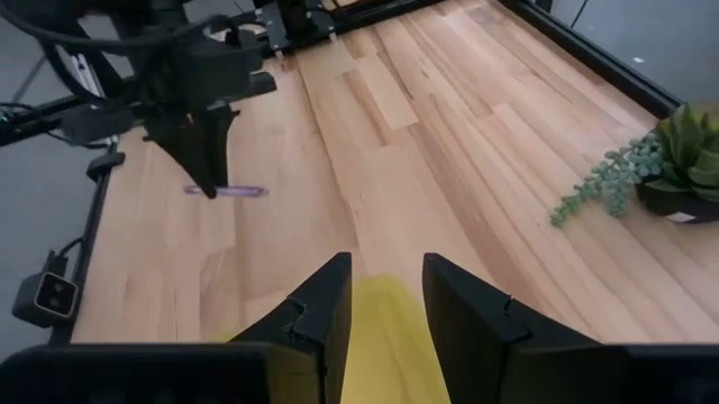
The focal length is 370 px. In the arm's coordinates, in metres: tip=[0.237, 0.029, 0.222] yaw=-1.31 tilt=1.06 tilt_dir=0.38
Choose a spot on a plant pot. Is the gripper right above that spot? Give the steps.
Plant pot: pixel (682, 208)
Going straight down, the gripper lands: below the image
Gap right in the image ≈ 0.241 m
Gap up in the image ≈ 0.148 m
Image right, in the arm's axes = (cos(yaw), sin(yaw)) = (cos(-1.31), sin(-1.31)) = (0.258, -0.966)
Image up, in the arm's axes = (-sin(yaw), cos(yaw)) = (0.966, 0.258)
Move = gap right · image right + gap up · image up = 0.241 · (0.258, -0.966) + 0.148 · (0.966, 0.258) = (0.205, -0.195) m
Target = tip + move = (0.237, 0.029) + (0.205, -0.195) = (0.442, -0.166) m
Distance to move = √(0.205² + (-0.195)²) = 0.283 m
Lined up (within 0.02 m)? 0.283 ≥ 0.02, so no
